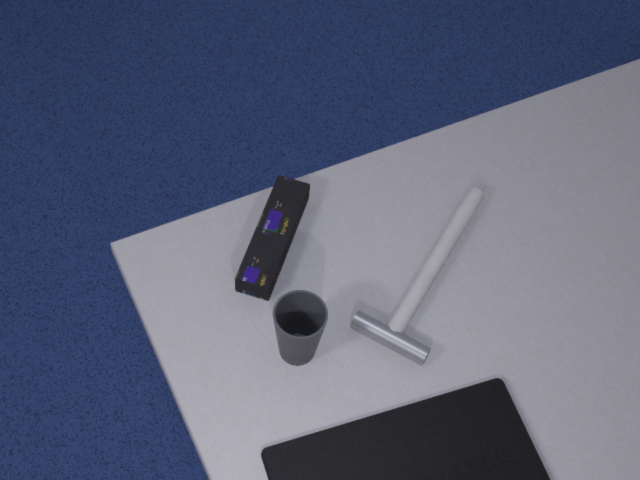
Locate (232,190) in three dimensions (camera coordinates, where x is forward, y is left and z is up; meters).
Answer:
(2.522, 0.235, 0.133)

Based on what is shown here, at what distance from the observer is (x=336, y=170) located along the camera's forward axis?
1.43 metres

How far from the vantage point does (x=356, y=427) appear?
1.20 meters

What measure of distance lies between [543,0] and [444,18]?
0.34 m

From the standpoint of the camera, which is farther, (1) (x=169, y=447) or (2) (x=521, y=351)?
(1) (x=169, y=447)

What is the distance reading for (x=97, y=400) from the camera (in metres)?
2.17

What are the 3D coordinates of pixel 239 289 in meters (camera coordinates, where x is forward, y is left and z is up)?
(1.297, 0.111, -0.068)

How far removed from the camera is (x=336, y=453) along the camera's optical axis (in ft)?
3.85

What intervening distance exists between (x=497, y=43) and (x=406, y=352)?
185.5 cm

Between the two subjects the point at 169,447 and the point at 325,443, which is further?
the point at 169,447

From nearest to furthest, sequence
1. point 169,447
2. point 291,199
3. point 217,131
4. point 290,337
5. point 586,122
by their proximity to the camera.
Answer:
point 290,337 → point 291,199 → point 586,122 → point 169,447 → point 217,131

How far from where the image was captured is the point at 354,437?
1187 mm

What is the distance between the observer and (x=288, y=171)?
2.57 metres

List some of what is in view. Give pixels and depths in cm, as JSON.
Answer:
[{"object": "box", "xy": [272, 238], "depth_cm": 131.2}, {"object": "cup", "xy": [300, 322], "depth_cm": 125.0}]

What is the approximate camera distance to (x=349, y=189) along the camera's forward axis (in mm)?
1414

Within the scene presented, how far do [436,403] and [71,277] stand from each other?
1.37 metres

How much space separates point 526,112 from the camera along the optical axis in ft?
4.99

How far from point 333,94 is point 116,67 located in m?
0.64
